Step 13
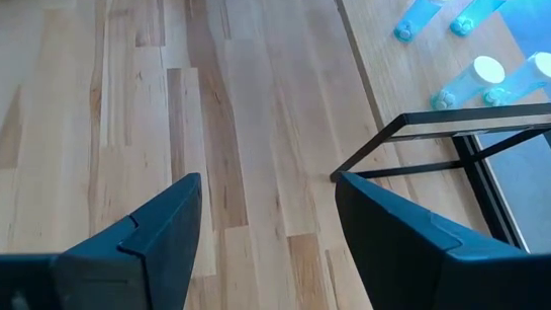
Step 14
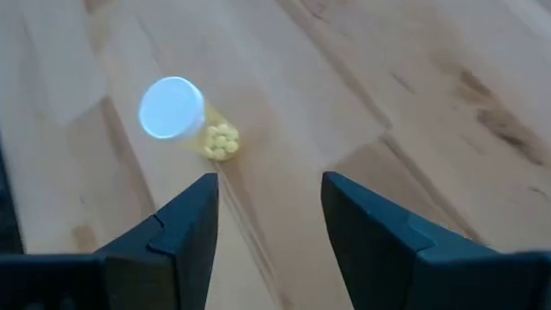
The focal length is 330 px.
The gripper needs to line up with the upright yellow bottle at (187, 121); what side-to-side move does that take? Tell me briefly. About 3.2 cm to the left.
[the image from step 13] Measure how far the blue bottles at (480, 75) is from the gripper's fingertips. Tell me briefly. 24.7 cm from the fingertips.
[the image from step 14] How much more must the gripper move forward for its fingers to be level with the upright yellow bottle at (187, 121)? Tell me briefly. Something like 2.3 cm.
